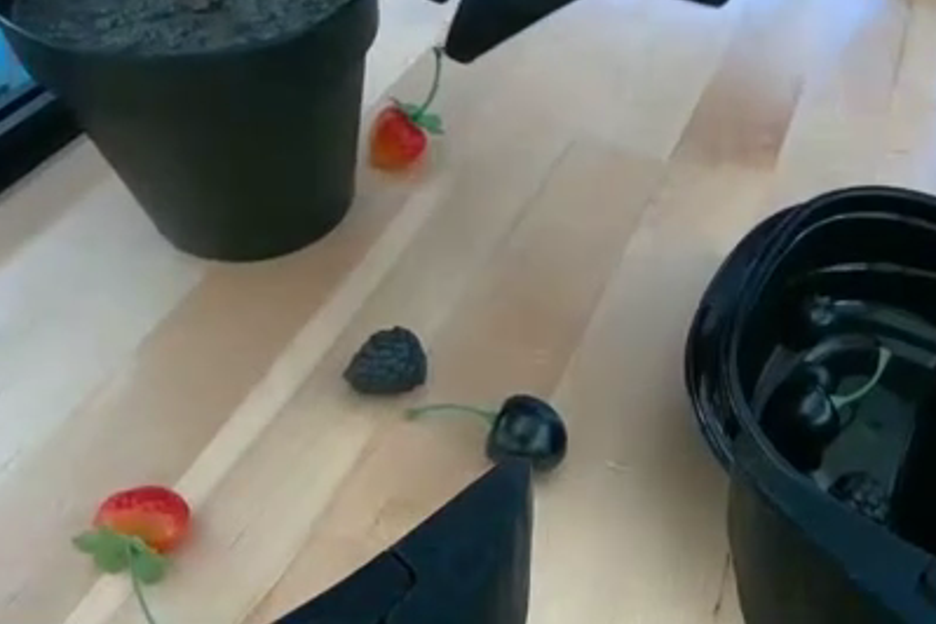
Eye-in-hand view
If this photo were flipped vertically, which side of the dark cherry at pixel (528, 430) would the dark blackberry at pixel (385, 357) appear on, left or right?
Left.
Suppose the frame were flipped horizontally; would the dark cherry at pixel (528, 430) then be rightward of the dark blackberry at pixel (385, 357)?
No.
